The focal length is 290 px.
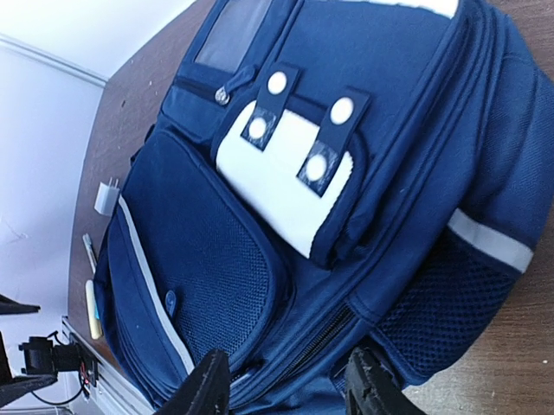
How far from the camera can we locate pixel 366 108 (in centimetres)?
13.8

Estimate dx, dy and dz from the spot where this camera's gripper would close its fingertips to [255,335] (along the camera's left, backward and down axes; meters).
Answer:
(0.016, -0.057, 0.016)

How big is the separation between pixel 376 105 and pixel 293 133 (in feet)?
0.179

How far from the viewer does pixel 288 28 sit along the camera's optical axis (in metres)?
0.185

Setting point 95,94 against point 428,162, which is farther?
point 95,94

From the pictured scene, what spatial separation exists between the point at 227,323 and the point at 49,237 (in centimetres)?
73.6

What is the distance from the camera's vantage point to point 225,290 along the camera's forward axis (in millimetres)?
173

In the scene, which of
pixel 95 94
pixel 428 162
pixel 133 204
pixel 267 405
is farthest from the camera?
pixel 95 94

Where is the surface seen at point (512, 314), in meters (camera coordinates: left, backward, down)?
(-0.142, -0.133, 0.067)

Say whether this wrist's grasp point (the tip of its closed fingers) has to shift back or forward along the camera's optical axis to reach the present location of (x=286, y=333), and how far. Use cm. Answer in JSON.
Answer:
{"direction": "forward", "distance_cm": 5.9}

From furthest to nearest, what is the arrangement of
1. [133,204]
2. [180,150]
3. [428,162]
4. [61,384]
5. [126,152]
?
[61,384]
[126,152]
[133,204]
[180,150]
[428,162]

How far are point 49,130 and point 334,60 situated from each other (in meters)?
0.844

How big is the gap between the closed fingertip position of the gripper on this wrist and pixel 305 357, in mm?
68

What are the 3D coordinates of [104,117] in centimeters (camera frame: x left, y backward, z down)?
(45.9, -64.3, -23.0)

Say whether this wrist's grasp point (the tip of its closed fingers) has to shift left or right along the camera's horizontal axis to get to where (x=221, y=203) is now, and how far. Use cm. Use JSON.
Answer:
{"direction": "left", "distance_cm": 4.1}

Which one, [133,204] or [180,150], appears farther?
[133,204]

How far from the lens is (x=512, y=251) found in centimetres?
10.1

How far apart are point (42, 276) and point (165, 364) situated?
67.2 cm

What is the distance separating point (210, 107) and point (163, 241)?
0.116m

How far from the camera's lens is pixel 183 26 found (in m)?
0.477

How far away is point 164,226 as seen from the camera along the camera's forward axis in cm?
23.0

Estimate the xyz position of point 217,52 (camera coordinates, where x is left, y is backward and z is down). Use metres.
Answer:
(0.059, -0.242, -0.142)

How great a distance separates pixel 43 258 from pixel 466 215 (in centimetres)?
86.7

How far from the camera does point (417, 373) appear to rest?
115 millimetres

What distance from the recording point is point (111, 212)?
46.3cm

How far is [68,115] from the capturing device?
0.681m

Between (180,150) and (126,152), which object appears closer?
(180,150)
